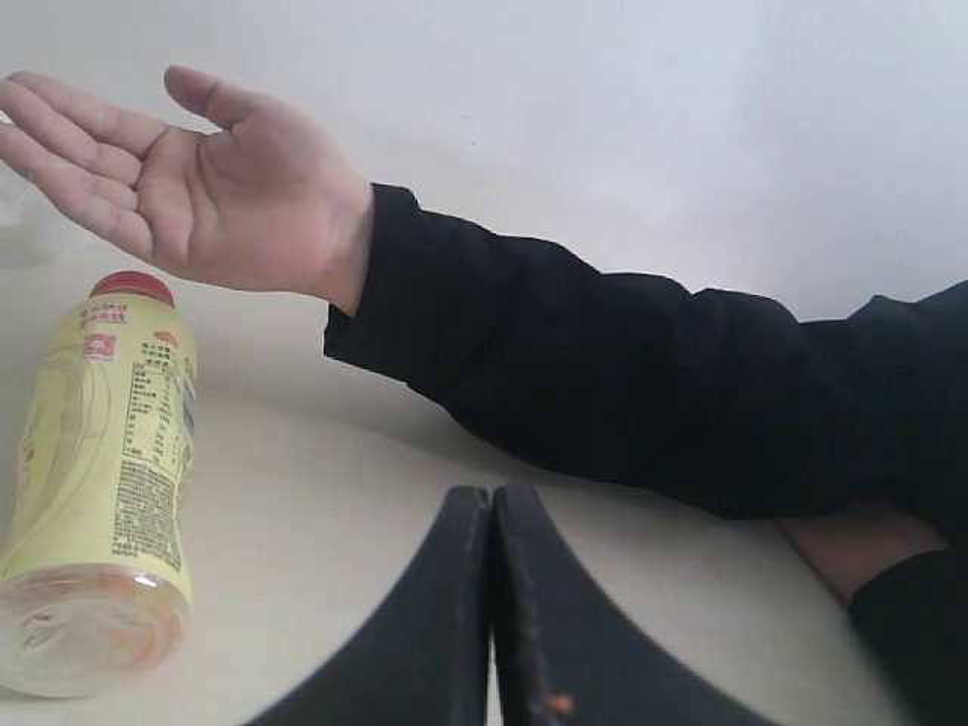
The black sleeve near (607,377) — left of the gripper or not?
A: Yes
B: No
B
How far forward of the tool tip is the black sleeve near (607,377), along the tool axis?
A: 5.4 inches
B: 17.7 inches
C: 9.8 inches
C
